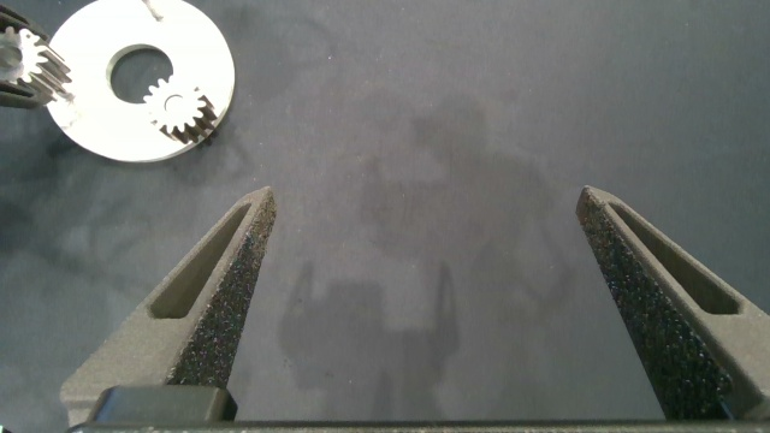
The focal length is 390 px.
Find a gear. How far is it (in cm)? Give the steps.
Location: (183, 116)
Edges: (150, 95), (213, 127)
Size in pixels = √((213 - 150)² + (127 - 95)²) = 71 px
Actual size ≈ 5.0 cm
Distance from the camera = focal length × actual size / size in pixels = 390 × 5.0 / 71 = 27.5 cm
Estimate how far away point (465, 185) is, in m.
0.31
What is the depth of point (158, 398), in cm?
6.2
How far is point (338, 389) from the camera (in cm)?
28.2
